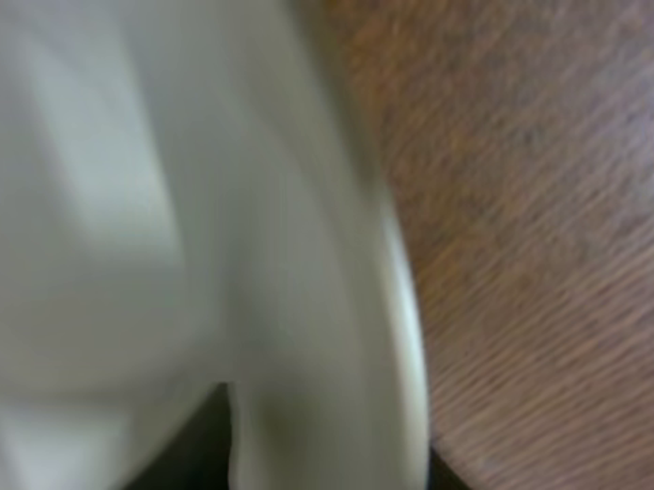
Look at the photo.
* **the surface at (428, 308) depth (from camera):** 0.090 m.
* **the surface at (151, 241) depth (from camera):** 0.092 m.
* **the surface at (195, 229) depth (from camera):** 0.091 m.
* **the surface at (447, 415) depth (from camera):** 0.100 m.
